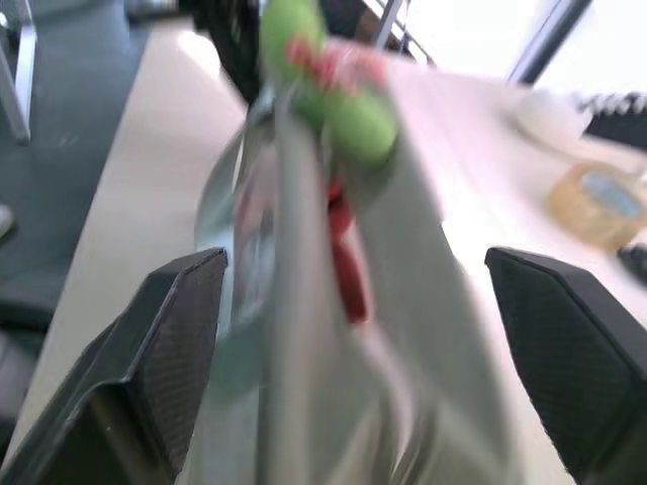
<question>nearer the camera? the spot at pixel (495, 278) or the spot at pixel (603, 304)</question>
<answer>spot at pixel (603, 304)</answer>
<question>For this image, determine the depth of the spot at pixel (130, 343). Give it in centimeters. No need to be exact. Leave out the unit.</question>
<answer>6</answer>
<question>depth from camera for the spot at pixel (144, 78)
Give it in centimeters. No need to be exact. Leave out the unit.</question>
<answer>43</answer>
<question>From where this photo was taken, how far away is the spot at pixel (45, 342) in centimeters? No need to be exact. Leave out the unit.</question>
<answer>22</answer>
<question>Which one is less deep in the scene, the spot at pixel (219, 43) or the spot at pixel (216, 308)?</question>
<answer>spot at pixel (216, 308)</answer>
<question>I want to know how far the spot at pixel (144, 78) is from the spot at pixel (130, 343). Give it in centimeters. No need to be exact. Leave out the unit.</question>
<answer>45</answer>
